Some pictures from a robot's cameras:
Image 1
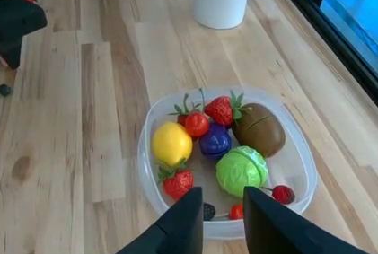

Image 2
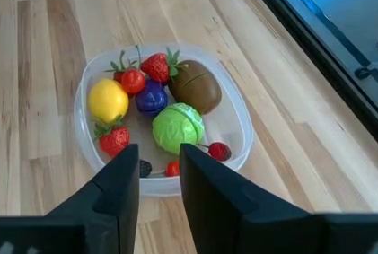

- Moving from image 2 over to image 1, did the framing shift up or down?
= up
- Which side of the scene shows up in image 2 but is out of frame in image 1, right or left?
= right
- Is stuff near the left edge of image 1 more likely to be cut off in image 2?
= yes
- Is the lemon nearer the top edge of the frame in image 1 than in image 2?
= no
